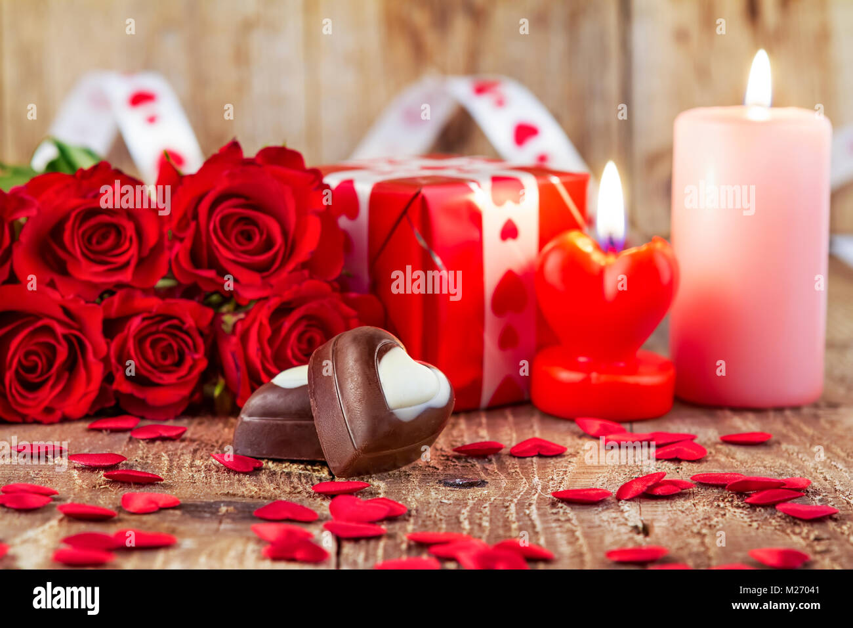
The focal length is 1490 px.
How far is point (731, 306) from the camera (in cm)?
51.8
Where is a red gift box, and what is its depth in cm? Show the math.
Location: (457, 260)
Edge pixels: (400, 159), (528, 391)
Span in the image = sqrt((528 - 400)**2 + (391 - 159)**2) = 265 px
True span ~ 9.2 cm
Distance from the camera = focal length * true span / span in the image = 1490 * 9.2 / 265 = 51.7 cm
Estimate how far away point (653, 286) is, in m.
0.501
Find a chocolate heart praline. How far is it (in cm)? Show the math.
Location: (367, 403)
Edge pixels: (330, 340), (414, 460)
Span in the image = sqrt((414 - 330)**2 + (460 - 340)**2) = 146 px
True span ~ 4.4 cm
Distance from the camera = focal length * true span / span in the image = 1490 * 4.4 / 146 = 44.9 cm
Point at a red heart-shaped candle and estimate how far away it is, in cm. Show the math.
Location: (604, 294)
Edge pixels: (537, 294), (674, 294)
Span in the image = 674 - 537 = 137 px
True span ~ 4.6 cm
Distance from the camera = focal length * true span / span in the image = 1490 * 4.6 / 137 = 50.0 cm
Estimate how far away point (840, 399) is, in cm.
53.1
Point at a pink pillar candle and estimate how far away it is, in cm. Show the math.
Location: (749, 253)
Edge pixels: (749, 405), (751, 105)
Span in the image = sqrt((751 - 749)**2 + (405 - 105)**2) = 300 px
True span ~ 10.3 cm
Distance from the camera = focal length * true span / span in the image = 1490 * 10.3 / 300 = 51.2 cm
